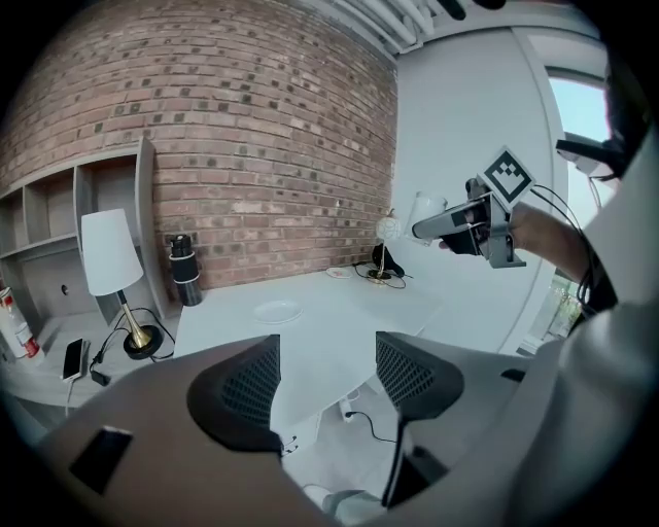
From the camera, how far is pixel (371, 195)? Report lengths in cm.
99.0cm
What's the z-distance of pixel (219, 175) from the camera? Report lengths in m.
0.479m
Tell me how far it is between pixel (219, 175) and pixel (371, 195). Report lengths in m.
0.880m
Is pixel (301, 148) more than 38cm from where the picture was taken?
Yes
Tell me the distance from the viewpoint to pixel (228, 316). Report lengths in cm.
44.9cm
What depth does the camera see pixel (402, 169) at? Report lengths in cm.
102.3cm
